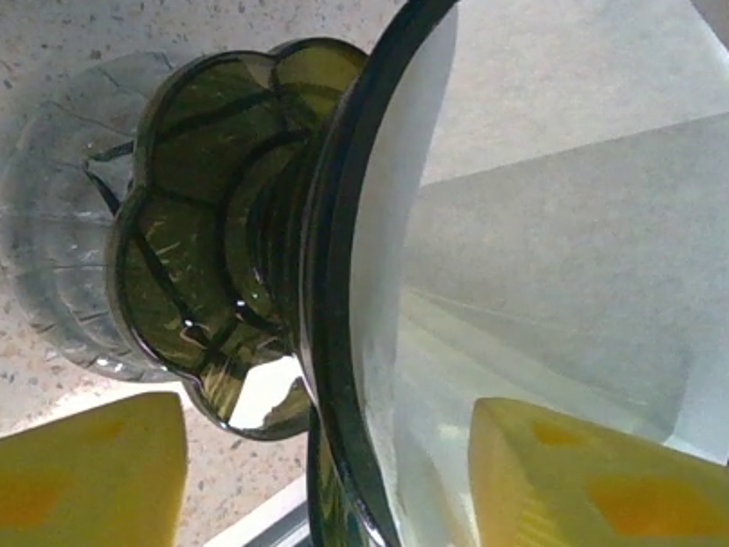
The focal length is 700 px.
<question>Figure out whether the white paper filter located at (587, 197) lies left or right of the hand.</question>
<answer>Right, as far as I can tell.</answer>
